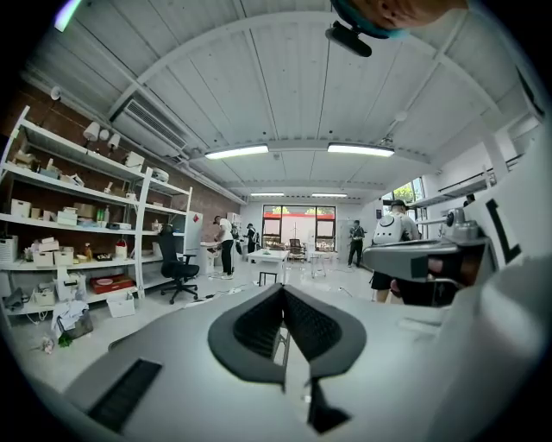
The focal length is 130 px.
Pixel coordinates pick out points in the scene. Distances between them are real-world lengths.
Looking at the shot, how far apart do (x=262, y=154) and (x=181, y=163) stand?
1.878m

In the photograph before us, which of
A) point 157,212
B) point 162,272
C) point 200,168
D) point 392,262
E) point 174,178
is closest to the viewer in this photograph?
point 392,262

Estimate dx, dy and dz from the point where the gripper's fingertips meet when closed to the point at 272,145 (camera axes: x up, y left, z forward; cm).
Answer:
(143.5, 12.3, 209.0)

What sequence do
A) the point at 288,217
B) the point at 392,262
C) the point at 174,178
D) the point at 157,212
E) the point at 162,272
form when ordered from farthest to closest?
the point at 288,217 > the point at 174,178 > the point at 157,212 > the point at 162,272 > the point at 392,262

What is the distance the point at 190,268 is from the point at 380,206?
712.1 cm

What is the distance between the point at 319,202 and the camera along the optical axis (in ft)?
17.450

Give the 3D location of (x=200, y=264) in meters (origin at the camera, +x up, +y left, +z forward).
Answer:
(-1.113, 1.954, 2.892)

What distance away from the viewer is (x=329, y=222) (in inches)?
207.87

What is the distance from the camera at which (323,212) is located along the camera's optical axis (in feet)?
17.406

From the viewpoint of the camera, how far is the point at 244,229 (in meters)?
5.516

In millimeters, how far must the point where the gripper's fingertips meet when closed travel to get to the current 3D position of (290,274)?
3789

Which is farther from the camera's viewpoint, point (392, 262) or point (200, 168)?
point (200, 168)

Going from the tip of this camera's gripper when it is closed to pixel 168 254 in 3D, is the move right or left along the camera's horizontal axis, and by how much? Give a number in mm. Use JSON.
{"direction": "left", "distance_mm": 1761}

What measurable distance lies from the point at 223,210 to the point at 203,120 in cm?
340.7

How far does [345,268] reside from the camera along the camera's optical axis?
4169mm

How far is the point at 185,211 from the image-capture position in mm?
2370

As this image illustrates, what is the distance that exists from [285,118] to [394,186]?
4.131m

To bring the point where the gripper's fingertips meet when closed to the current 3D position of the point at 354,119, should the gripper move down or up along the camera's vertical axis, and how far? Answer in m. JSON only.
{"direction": "up", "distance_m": 1.627}

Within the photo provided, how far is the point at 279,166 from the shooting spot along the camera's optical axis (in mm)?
3235

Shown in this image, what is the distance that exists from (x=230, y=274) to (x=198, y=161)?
3.072m

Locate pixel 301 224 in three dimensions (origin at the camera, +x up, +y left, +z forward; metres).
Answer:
(-0.153, -0.964, 5.365)

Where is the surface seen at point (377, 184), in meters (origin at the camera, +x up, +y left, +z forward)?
(1.207, -3.305, 3.654)

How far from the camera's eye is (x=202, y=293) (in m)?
1.925

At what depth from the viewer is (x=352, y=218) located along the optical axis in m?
5.171

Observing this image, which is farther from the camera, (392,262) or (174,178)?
(174,178)

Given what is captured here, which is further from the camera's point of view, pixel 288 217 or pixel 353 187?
pixel 288 217

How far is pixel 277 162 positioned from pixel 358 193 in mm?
3564
